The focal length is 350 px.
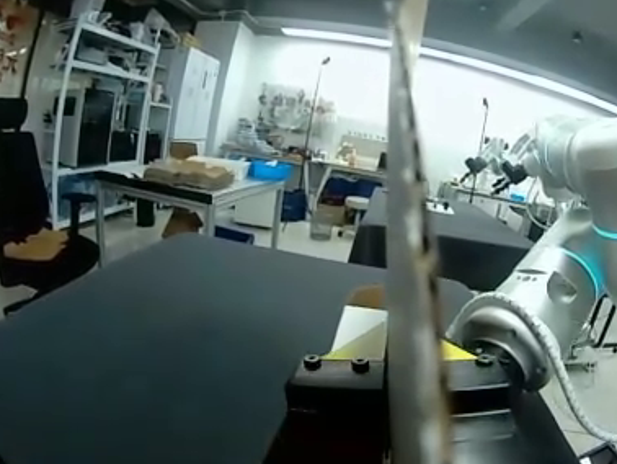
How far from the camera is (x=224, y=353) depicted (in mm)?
396

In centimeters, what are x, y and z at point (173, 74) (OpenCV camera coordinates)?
(-165.7, -172.3, 346.3)

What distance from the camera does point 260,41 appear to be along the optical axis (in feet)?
15.53

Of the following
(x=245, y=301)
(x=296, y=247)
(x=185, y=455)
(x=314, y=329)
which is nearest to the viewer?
(x=185, y=455)

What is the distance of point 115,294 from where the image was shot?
1.558 ft

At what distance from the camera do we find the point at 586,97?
358.4 cm

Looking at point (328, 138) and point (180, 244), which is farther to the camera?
point (328, 138)

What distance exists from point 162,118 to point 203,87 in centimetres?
77.7

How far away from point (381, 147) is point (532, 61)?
2.60 m

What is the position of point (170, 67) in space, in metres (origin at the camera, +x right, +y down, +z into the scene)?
(-1.712, -1.803, 3.445)

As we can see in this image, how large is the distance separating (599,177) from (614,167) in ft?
0.06

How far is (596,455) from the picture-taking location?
73.3 centimetres

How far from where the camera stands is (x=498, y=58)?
370.8 centimetres

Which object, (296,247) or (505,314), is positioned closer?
(505,314)

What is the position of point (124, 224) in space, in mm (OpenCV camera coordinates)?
(-1905, -37, 3159)

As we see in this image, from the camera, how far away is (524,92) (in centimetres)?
409.7

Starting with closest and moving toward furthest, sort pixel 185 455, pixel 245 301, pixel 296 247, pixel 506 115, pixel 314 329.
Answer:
1. pixel 185 455
2. pixel 314 329
3. pixel 245 301
4. pixel 296 247
5. pixel 506 115

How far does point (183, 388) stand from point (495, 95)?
5.25 metres

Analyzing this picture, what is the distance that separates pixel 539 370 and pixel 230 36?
499.2cm

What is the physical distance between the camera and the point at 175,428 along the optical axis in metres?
0.27

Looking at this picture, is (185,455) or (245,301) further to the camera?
(245,301)

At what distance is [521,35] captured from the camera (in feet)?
11.65

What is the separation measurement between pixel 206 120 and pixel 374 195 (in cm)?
326.0
